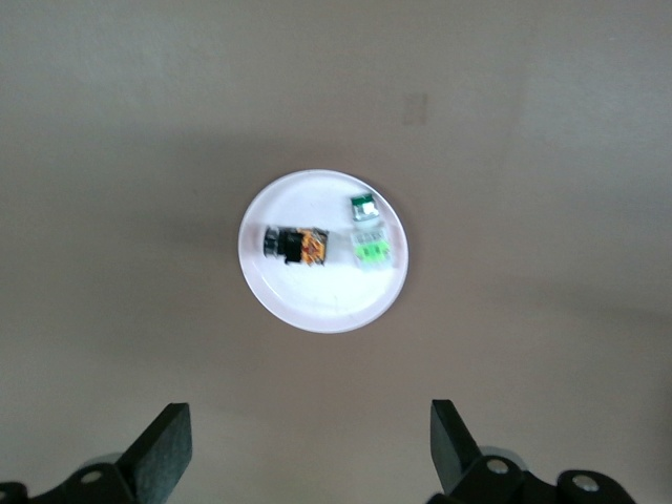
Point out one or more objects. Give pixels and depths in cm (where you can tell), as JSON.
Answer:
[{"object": "small pink plate", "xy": [315, 315], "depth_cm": 48.2}, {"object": "orange switch", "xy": [297, 245], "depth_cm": 43.1}, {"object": "clear-and-green component", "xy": [370, 247]}]

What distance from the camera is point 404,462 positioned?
1.783 ft

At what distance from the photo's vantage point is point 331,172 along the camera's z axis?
0.41 meters

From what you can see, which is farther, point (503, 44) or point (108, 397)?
point (108, 397)

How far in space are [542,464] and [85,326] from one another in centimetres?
62.3

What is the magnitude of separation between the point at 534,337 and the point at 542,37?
0.31 metres

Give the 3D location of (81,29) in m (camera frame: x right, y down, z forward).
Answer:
(-0.265, -0.233, 0.415)

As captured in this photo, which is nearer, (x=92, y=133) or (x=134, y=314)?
(x=92, y=133)

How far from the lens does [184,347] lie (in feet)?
1.73

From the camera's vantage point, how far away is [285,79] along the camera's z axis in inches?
16.00

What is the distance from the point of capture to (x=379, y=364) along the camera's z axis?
1.639 feet

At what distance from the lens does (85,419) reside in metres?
0.59

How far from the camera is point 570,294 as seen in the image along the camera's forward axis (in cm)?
44.2

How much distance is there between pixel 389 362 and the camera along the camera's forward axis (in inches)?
19.58

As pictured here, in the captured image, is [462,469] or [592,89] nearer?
[462,469]

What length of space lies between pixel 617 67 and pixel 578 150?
0.252 ft

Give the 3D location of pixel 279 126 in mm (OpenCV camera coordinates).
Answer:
(-62, -135, 422)

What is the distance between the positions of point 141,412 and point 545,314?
547mm
